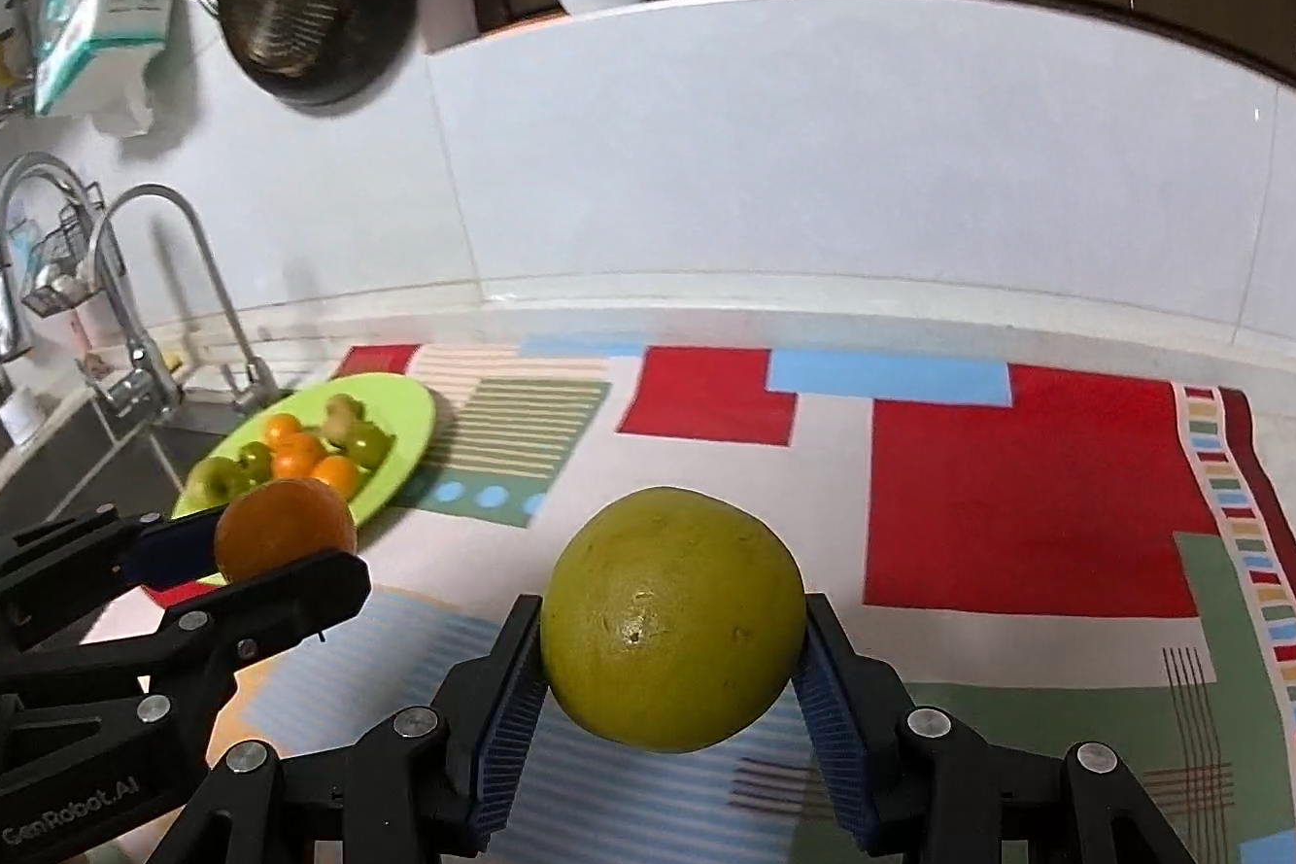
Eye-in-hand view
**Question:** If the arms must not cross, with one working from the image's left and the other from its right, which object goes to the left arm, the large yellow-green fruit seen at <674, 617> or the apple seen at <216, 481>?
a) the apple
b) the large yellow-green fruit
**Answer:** a

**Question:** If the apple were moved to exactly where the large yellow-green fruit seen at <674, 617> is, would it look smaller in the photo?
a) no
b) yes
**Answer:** a

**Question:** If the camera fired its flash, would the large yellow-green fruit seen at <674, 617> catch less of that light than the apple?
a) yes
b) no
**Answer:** b

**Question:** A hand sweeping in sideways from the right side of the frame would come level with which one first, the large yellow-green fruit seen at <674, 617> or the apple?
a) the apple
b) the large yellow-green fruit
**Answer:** b

